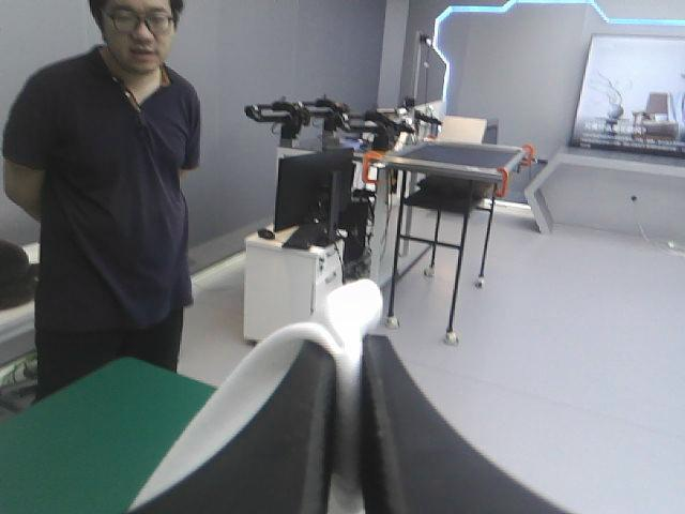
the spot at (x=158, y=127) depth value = 133cm
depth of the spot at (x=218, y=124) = 336cm
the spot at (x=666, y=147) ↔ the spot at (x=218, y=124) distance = 378cm
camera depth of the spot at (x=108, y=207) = 126cm
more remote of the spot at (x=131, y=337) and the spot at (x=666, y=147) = the spot at (x=666, y=147)
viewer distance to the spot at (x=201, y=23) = 304cm
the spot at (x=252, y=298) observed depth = 271cm
